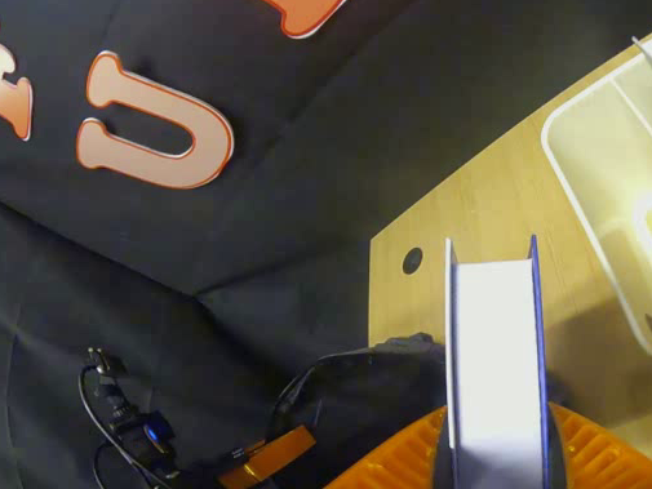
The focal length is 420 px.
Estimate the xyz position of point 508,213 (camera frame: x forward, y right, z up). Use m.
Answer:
(0.573, 0.269, 0.054)

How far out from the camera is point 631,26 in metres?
0.401

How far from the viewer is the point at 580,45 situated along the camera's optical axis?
457mm

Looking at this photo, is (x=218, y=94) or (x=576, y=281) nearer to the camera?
(x=576, y=281)

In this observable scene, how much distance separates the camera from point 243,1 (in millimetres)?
450

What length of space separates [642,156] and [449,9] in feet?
1.073

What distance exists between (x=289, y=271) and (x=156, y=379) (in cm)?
49.5

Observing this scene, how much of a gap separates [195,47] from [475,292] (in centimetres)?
56.2

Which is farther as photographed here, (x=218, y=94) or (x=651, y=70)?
(x=218, y=94)

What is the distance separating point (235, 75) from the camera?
0.558 meters

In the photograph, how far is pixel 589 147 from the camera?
0.314 meters

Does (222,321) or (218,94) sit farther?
(222,321)

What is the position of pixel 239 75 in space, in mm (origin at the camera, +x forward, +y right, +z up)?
(558, -147, 270)

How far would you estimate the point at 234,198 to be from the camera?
2.649ft

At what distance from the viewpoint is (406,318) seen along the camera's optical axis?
719 millimetres

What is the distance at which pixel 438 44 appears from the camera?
1.629ft

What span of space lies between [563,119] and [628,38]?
34.3cm
